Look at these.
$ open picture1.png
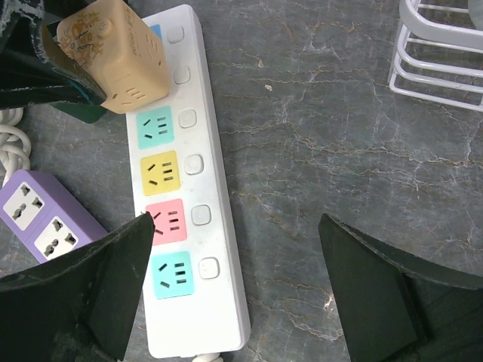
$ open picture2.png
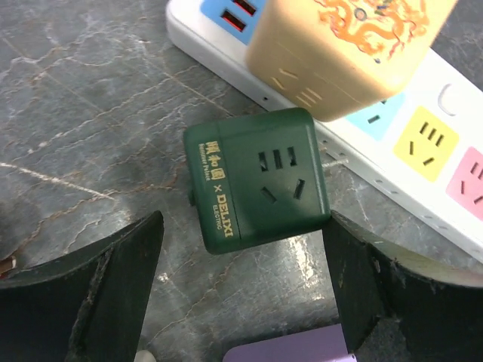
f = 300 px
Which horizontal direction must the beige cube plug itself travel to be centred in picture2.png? Left
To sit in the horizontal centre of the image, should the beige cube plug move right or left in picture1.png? Right
